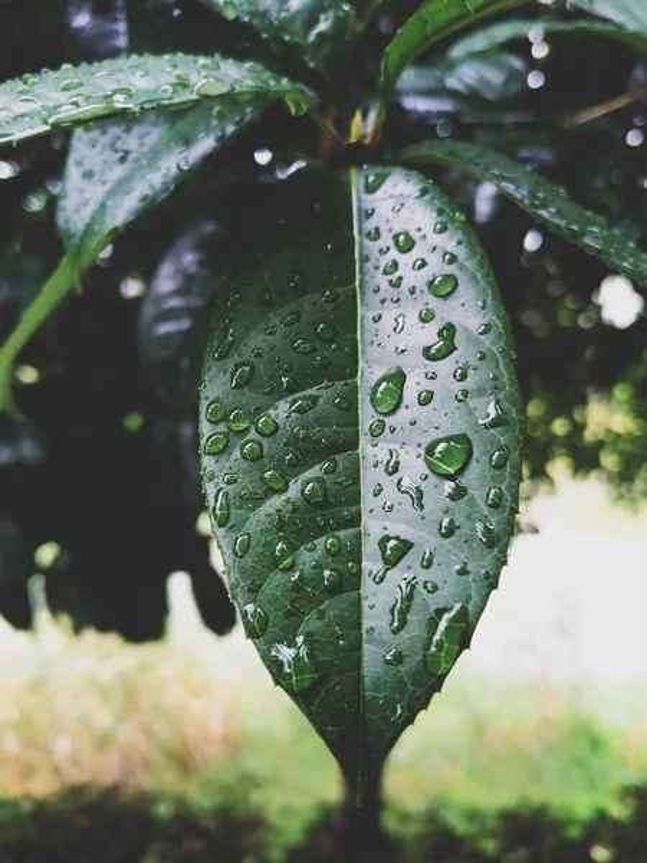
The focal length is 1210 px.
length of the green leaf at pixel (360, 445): 9.5 cm.
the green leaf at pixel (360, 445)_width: 4.8 cm.
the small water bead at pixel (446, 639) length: 1.0 cm.
